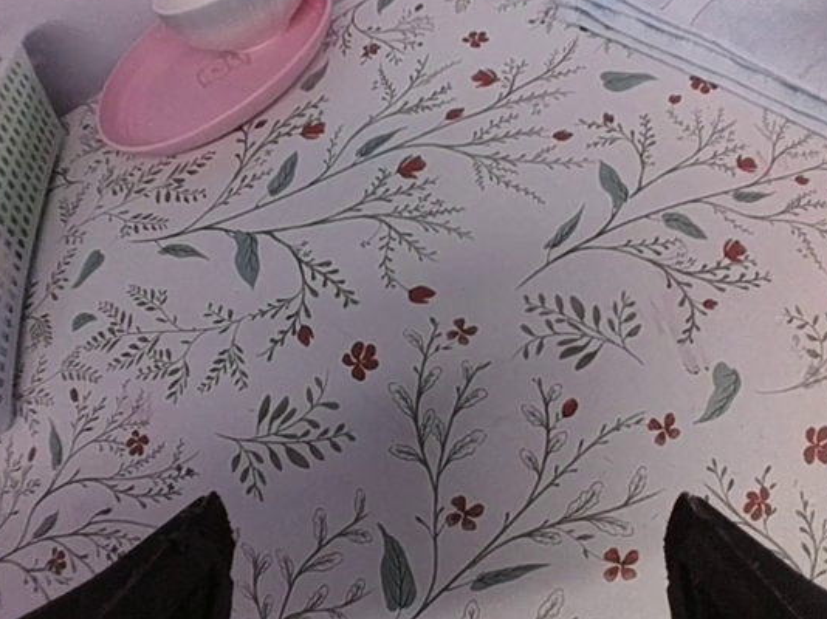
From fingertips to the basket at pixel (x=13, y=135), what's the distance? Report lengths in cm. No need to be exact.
39
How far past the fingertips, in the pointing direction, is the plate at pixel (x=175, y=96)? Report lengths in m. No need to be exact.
0.31
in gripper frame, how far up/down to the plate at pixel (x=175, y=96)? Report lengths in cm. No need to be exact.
up 5
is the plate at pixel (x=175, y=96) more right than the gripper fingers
no
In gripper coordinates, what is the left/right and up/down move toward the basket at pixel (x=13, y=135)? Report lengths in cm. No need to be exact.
left 31, then up 5
